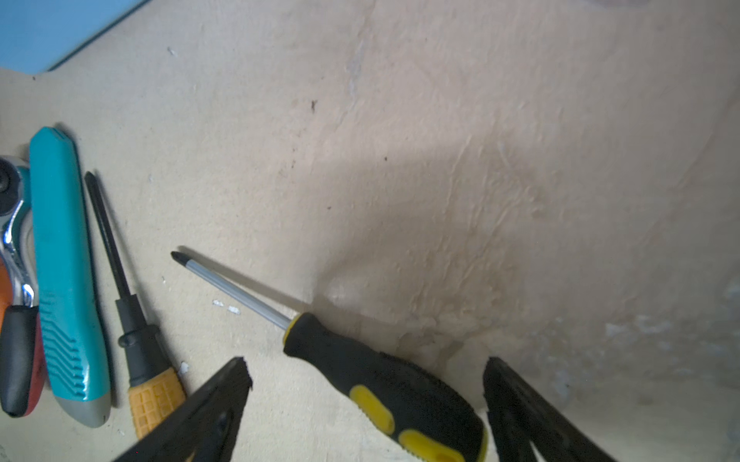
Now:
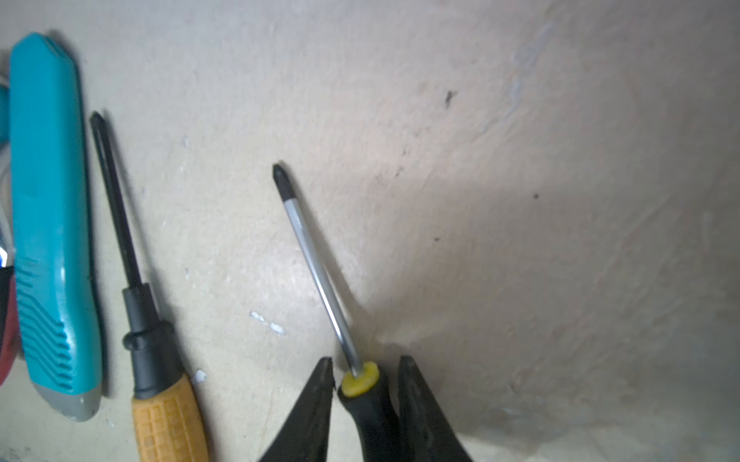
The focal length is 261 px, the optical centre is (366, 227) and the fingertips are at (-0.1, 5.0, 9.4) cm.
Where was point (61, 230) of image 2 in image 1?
[69, 264]
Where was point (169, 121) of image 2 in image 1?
[138, 166]
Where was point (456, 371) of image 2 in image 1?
[368, 311]
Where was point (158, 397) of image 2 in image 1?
[147, 383]
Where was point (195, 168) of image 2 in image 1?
[159, 196]
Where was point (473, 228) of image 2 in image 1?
[351, 192]
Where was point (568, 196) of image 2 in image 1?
[407, 153]
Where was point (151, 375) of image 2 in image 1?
[141, 365]
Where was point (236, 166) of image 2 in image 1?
[186, 188]
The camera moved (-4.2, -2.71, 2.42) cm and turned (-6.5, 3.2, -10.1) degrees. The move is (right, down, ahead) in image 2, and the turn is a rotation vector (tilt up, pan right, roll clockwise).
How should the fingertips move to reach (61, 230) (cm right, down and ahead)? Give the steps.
Match in image 1: (69, 264)
Lens distortion: small
Without the rotation = (69, 264) rotated by (6.5, -3.2, 10.1) degrees = (33, 178)
Parallax in y = 178 - 230 = -52 px
Pixels from centre = 178 - 227 = -49 px
Depth = (focal length · move down - pixels from centre · move ahead) / parallax = (261 · (-2.71) - (-49) · 2.42) / (-52) = (-707.31 - (-118.58)) / (-52) = -588.73 / (-52) = 11.3 cm
Right of the camera = (x - centre x) · depth / focal length = (61 - 366) · 11.3 / 261 = -13.2 cm
Down from the camera = (y - centre y) · depth / focal length = (230 - 227) · 11.3 / 261 = 0.1 cm
From the fingertips = (right, down, depth) - fingertips = (-13.2, 0.1, 11.3) - (-0.1, 5.0, 9.4) = (-13.1, -4.9, 1.9) cm
Between the fingers? no
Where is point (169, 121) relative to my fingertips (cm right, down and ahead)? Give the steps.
Match in image 1: (138, 166)
Lens distortion: small
Without the rotation = (138, 166) rotated by (6.5, -3.2, 10.1) degrees = (119, 85)
Parallax in x = 119 - 169 = -50 px
Pixels from centre = 119 - 366 = -247 px
Depth = (focal length · move right - pixels from centre · move ahead) / parallax = (261 · (-4.2) - (-247) · 2.42) / (-50) = (-1096.2 - (-597.74)) / (-50) = -498.46 / (-50) = 10.0 cm
Right of the camera ≈ -7.5 cm
Down from the camera ≈ -3.9 cm
From the fingertips = (right, down, depth) - fingertips = (-7.5, -3.9, 10.0) - (-0.1, 5.0, 9.4) = (-7.4, -8.9, 0.6) cm
Between the fingers? no
